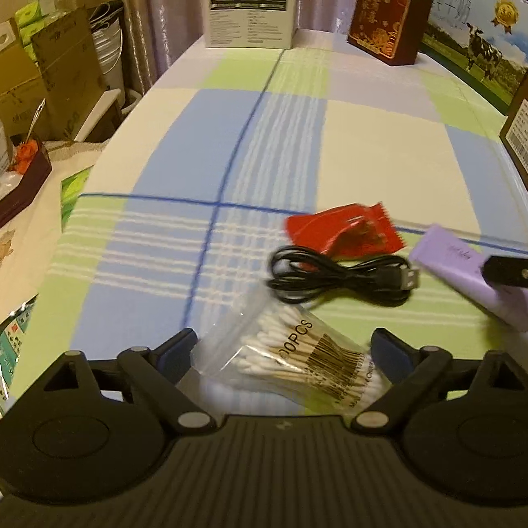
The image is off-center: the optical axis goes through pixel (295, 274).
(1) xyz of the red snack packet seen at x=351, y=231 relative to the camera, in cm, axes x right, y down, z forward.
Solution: (4.1, -1.7, 18.2)
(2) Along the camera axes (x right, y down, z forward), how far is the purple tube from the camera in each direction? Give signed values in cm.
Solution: (11.1, -0.4, 19.8)
